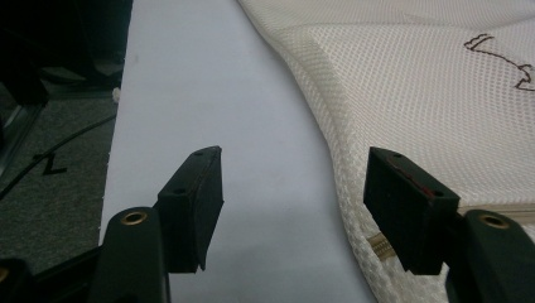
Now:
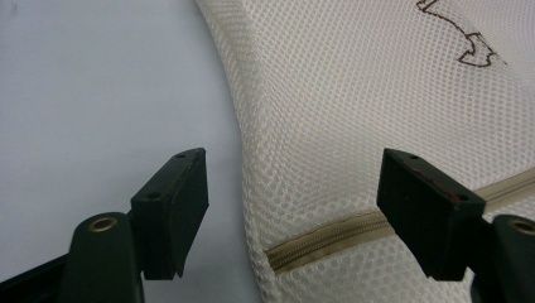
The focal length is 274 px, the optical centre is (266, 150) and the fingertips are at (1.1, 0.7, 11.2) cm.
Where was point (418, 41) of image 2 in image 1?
[471, 73]
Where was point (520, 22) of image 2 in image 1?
out of view
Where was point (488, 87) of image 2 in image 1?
out of view
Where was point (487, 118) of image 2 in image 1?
out of view
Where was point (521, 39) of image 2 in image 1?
out of view
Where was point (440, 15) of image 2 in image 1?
[489, 52]
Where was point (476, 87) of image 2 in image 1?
out of view
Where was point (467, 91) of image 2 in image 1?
[530, 112]
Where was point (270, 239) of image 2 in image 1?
[371, 226]
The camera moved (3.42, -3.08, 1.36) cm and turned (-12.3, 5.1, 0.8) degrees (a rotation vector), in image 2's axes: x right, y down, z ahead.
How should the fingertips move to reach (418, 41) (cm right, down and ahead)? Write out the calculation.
Same point in image 1: (471, 73)
Lens distortion: small
With the camera's turn undone = (471, 73) rotated by (12.3, -5.1, -0.8) degrees = (449, 9)
Parallax in y = 9 − 41 = -32 px
Pixels from centre = 9 − 150 = -141 px
Depth = (focal length × move down − pixels from centre × move ahead) ÷ parallax = (274 × (-3.08) − (-141) × 1.36) ÷ (-32) = (-843.92 − (-191.76)) ÷ (-32) = -652.16 ÷ (-32) = 20.4 cm
Right of the camera ≈ 11.4 cm
Down from the camera ≈ -8.3 cm
Offset = (right, down, depth) − fingertips = (11.4, -8.3, 20.4) − (1.1, 0.7, 11.2) = (10.3, -9.0, 9.2) cm
Between the fingers? no
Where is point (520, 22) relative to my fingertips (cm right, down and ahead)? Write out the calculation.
Same point in image 1: out of view, so can't triangulate
Depth by eye ≈ 22.1 cm
Right of the camera ≈ 20.6 cm
Down from the camera ≈ -10.5 cm
Offset = (right, down, depth) − fingertips = (20.6, -10.5, 22.1) − (1.1, 0.7, 11.2) = (19.5, -11.2, 10.9) cm
Between the fingers? no
